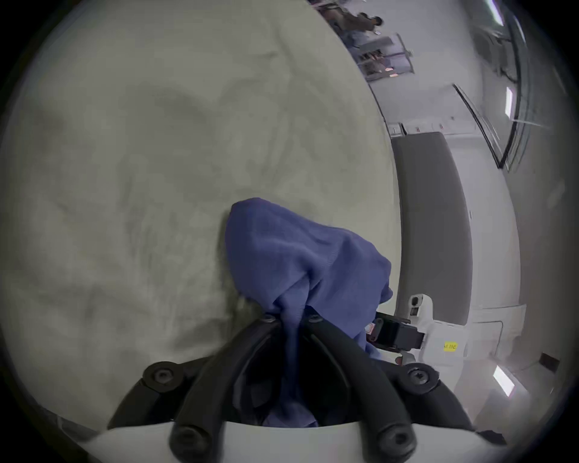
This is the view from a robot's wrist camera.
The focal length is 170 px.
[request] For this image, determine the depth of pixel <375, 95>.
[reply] ~4.960 meters
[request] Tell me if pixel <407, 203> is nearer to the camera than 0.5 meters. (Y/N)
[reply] N
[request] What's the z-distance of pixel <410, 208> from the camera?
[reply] ~0.982 meters
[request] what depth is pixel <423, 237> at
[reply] ~0.875 meters
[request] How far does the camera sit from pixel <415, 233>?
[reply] ~0.920 meters
